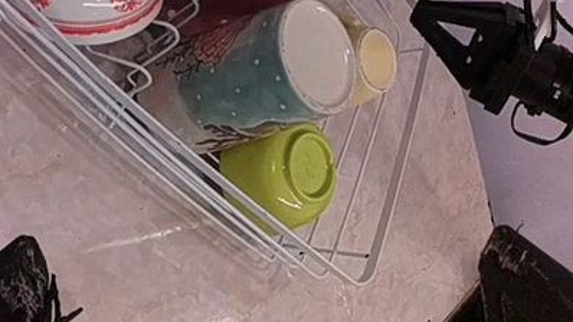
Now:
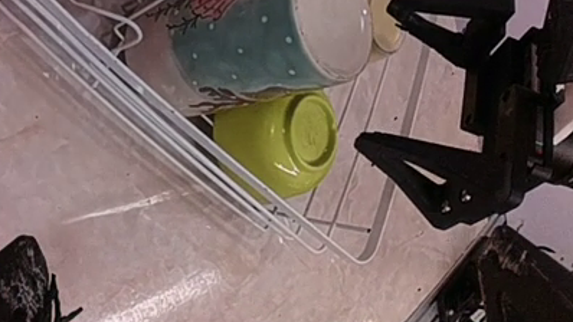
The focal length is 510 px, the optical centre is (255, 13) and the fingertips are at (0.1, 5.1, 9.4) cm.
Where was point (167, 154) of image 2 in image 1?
[178, 189]
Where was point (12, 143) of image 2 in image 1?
[36, 178]
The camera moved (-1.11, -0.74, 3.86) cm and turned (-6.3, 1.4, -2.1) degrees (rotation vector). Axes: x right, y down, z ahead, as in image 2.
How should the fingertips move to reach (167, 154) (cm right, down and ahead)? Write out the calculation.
Match in image 1: (178, 189)
Lens distortion: too large to triangulate
Depth: about 33.9 cm
Right of the camera: about -6.1 cm
Down from the camera: about 9.7 cm
From the fingertips = (right, down, depth) - fingertips = (-6.1, 9.7, 33.9) - (0.1, 5.1, 9.4) = (-6.2, 4.6, 24.5) cm
Would the fingertips close on that exact spot? no
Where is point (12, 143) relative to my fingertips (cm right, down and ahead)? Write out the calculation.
Match in image 1: (36, 178)
Lens distortion: too large to triangulate
Depth: about 28.7 cm
Right of the camera: about -15.2 cm
Down from the camera: about 8.1 cm
From the fingertips = (right, down, depth) - fingertips = (-15.2, 8.1, 28.7) - (0.1, 5.1, 9.4) = (-15.3, 3.0, 19.3) cm
Would the fingertips close on that exact spot? no
